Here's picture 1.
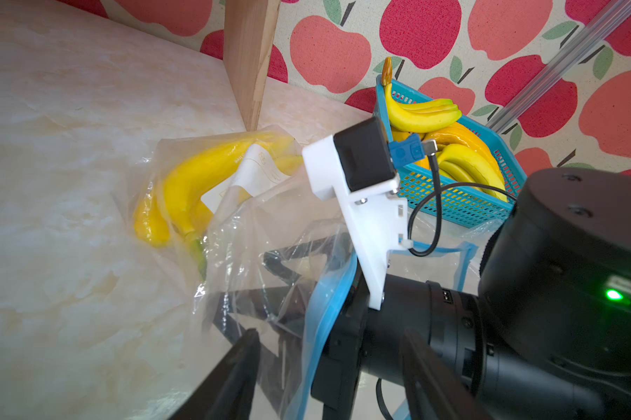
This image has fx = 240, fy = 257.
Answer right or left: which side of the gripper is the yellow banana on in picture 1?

right

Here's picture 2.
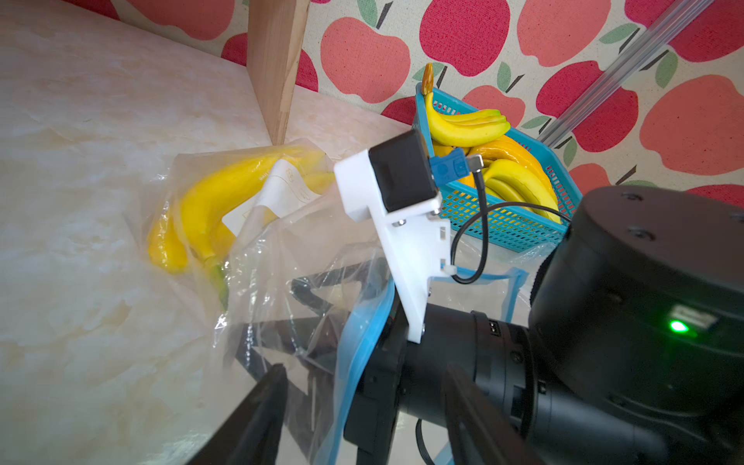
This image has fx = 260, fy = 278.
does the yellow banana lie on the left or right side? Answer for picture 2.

right

